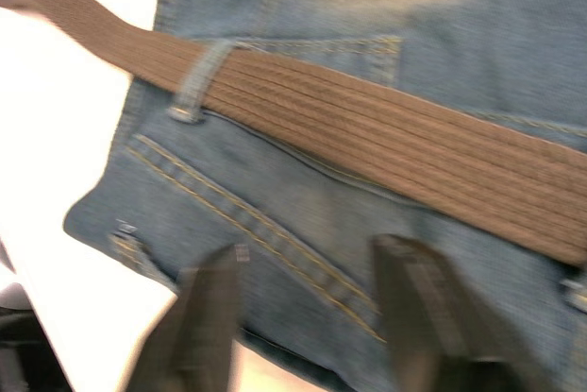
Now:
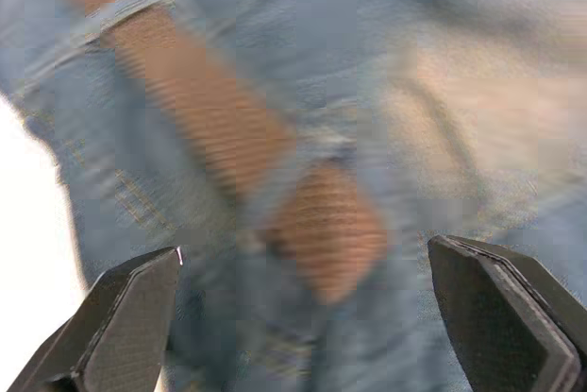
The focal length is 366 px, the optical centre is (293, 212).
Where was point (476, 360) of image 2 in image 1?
on the gripper
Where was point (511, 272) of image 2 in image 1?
on the gripper
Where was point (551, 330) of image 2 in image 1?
on the gripper
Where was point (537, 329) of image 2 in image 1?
on the gripper
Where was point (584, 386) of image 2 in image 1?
on the gripper
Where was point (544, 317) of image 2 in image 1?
on the gripper
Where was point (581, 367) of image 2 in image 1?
on the gripper
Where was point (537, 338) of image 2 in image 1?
on the gripper
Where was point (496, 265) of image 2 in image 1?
on the gripper
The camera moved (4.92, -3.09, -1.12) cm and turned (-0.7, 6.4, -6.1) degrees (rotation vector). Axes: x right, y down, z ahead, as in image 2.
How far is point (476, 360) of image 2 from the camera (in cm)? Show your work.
Match in image 1: it moves with the camera, so can't triangulate
Depth by eye ~ 7.5 cm
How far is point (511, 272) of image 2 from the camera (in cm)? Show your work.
Match in image 1: it moves with the camera, so can't triangulate
Depth by eye ~ 7.1 cm
